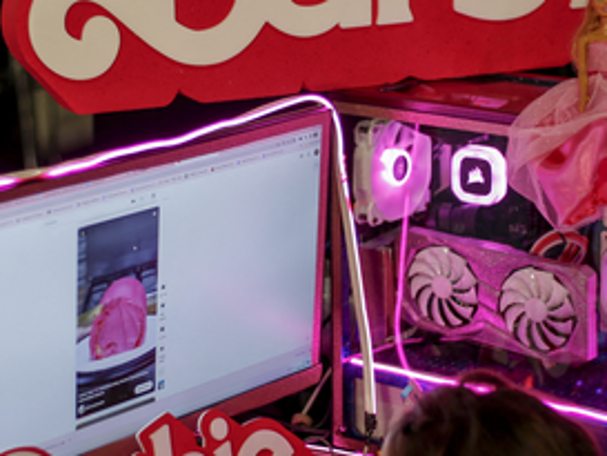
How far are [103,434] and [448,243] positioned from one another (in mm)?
461

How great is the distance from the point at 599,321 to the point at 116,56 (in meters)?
0.62

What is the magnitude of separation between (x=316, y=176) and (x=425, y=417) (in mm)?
485

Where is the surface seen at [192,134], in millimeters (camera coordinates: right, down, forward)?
(-112, -94, 1464)

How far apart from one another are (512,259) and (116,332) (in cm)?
46

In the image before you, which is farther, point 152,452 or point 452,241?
point 452,241

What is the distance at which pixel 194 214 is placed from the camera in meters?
1.47

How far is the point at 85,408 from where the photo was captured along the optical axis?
141 centimetres

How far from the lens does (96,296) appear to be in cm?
139

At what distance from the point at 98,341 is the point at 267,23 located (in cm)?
39

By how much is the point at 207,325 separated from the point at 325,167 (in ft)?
0.75

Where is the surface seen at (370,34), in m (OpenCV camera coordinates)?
(0.07, -0.22, 1.63)

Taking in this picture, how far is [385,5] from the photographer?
163 centimetres

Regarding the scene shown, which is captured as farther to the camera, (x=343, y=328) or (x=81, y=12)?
(x=343, y=328)

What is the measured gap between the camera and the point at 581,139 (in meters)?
1.48

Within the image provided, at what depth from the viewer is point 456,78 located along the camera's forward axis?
5.66 ft

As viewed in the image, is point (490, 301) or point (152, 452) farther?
point (490, 301)

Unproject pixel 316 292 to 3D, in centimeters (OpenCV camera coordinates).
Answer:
(2, 7, 165)

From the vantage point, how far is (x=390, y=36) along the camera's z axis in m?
1.64

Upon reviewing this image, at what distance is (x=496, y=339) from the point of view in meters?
1.65

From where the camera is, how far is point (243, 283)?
5.09 ft
